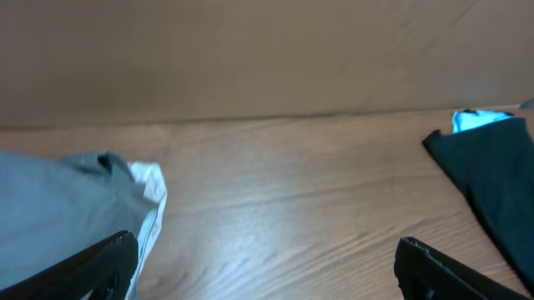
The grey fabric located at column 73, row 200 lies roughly 12.7 inches from the fingertips.
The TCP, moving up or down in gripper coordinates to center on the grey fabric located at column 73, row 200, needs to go 4.8 inches down.
